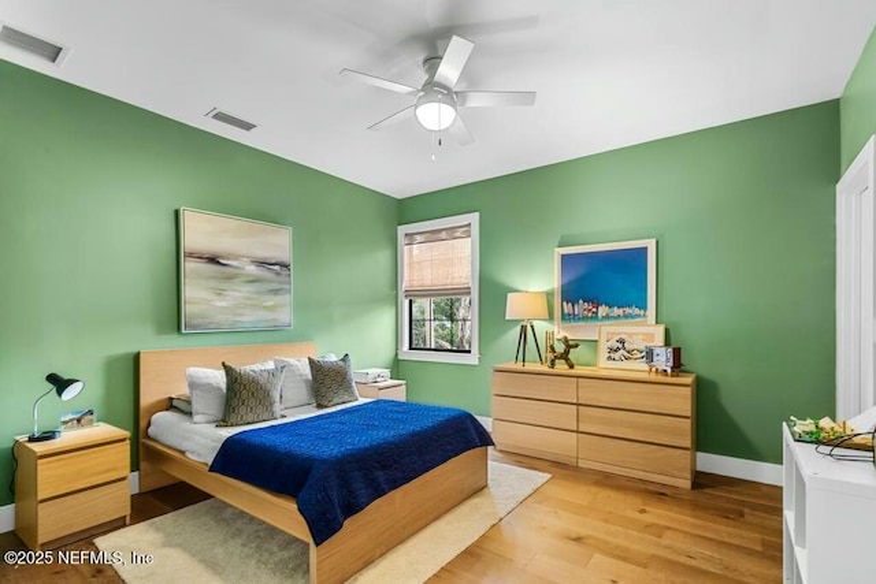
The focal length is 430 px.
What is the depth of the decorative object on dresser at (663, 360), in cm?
336.5
